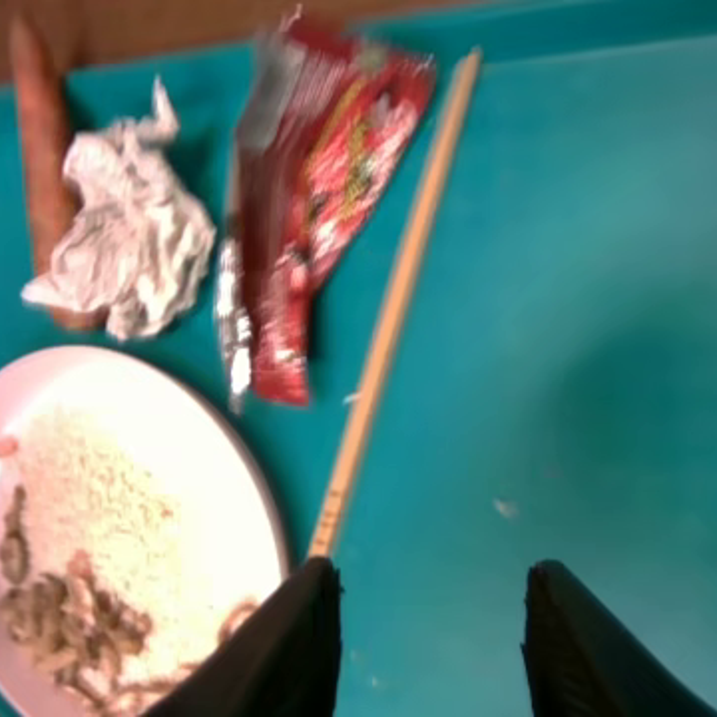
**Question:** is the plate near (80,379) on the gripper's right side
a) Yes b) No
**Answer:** b)

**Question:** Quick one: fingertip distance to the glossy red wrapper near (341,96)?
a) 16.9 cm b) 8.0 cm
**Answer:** a)

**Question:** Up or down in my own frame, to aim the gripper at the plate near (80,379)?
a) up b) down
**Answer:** b)

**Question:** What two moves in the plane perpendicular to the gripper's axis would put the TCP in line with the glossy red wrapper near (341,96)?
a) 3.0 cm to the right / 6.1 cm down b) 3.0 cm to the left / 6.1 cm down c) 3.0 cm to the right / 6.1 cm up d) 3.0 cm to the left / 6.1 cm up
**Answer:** d)

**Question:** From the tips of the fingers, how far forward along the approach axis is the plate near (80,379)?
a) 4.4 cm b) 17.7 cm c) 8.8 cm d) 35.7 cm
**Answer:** b)

